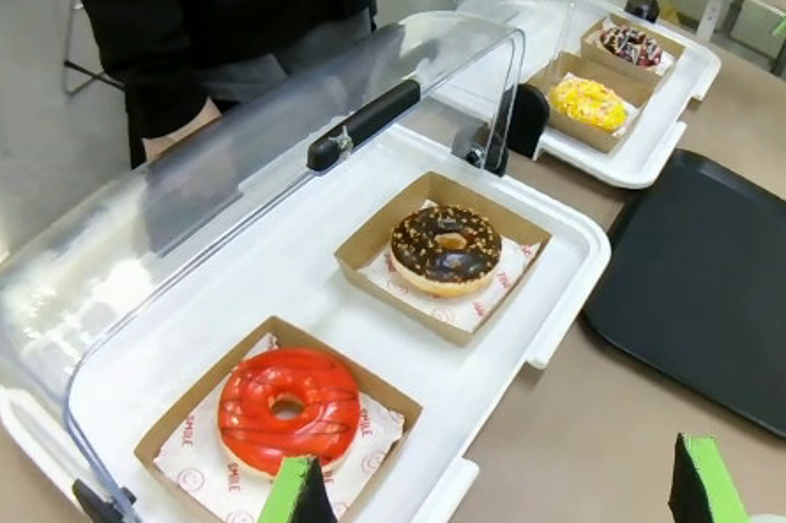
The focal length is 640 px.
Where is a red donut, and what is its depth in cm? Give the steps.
Location: (317, 423)
Opposite edges: (219, 421), (357, 397)
Apparent span = √((357 - 219)² + (421 - 397)²) = 140 px
True span ≈ 9.1 cm
Distance from the camera = focal length · true span / apparent span = 640 · 9.1 / 140 = 41.6 cm
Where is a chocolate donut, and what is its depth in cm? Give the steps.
Location: (447, 250)
Opposite edges: (391, 250), (500, 250)
Apparent span = 500 - 391 = 109 px
True span ≈ 9.1 cm
Distance from the camera = focal length · true span / apparent span = 640 · 9.1 / 109 = 53.4 cm
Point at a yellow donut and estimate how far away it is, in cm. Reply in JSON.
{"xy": [589, 101], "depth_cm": 72.3}
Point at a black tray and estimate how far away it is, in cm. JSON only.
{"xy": [721, 290], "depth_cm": 59.9}
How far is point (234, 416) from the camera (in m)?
0.38
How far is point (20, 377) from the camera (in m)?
0.24
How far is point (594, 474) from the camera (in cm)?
44.5
